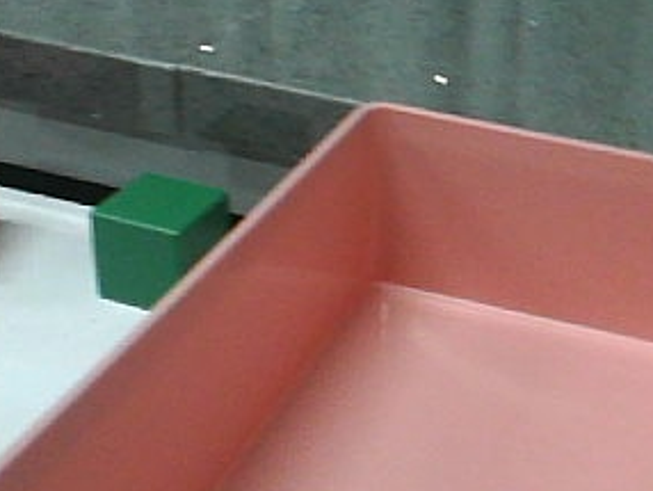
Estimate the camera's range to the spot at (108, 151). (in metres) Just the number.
0.640
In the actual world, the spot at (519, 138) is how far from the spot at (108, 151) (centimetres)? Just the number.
23.8
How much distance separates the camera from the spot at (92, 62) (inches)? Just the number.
24.1
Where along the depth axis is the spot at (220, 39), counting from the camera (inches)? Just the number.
25.0
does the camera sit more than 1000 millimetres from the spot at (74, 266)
no
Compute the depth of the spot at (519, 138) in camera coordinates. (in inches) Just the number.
20.6
